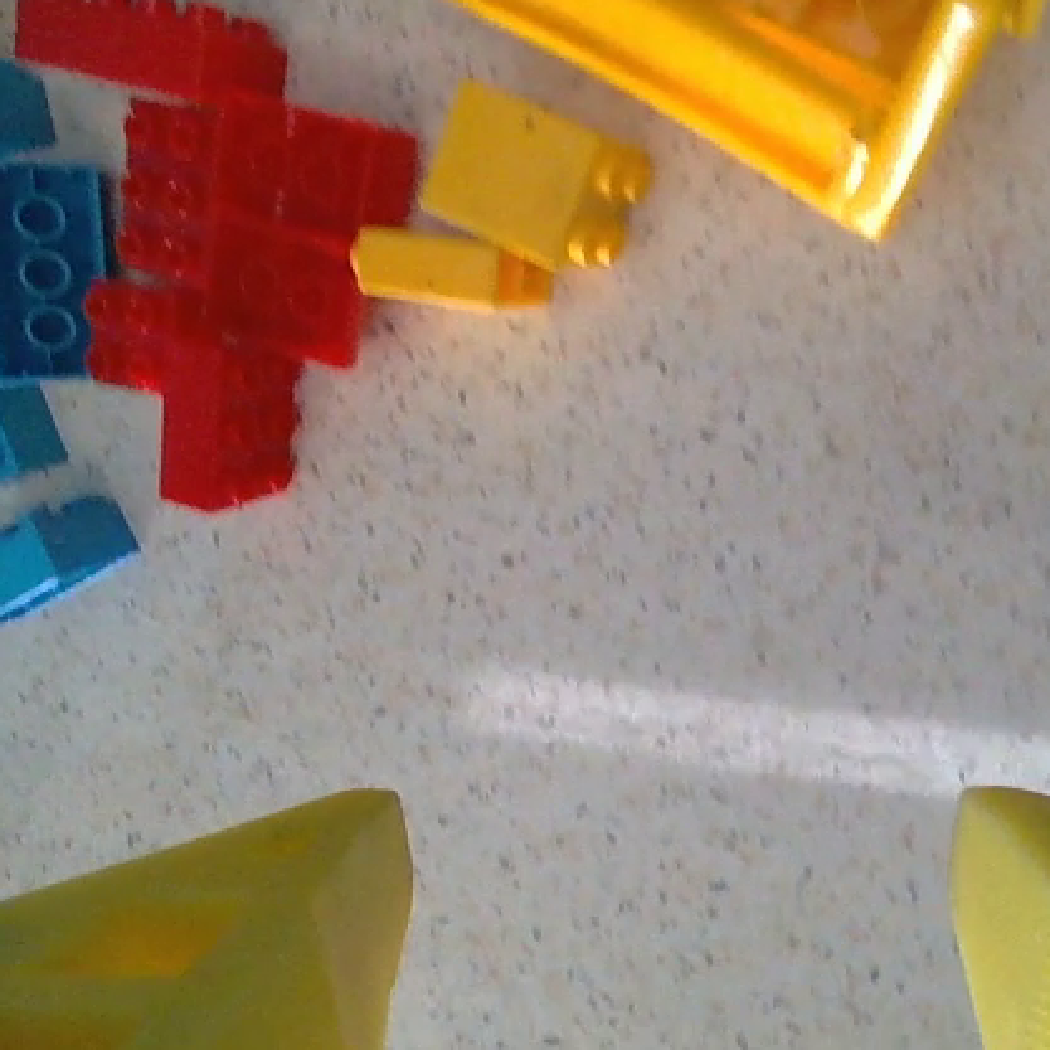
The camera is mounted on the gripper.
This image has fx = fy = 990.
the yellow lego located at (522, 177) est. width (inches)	1.3
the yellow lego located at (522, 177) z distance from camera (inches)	8.9
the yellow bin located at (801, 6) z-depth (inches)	8.2
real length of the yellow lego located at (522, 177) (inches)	1.9
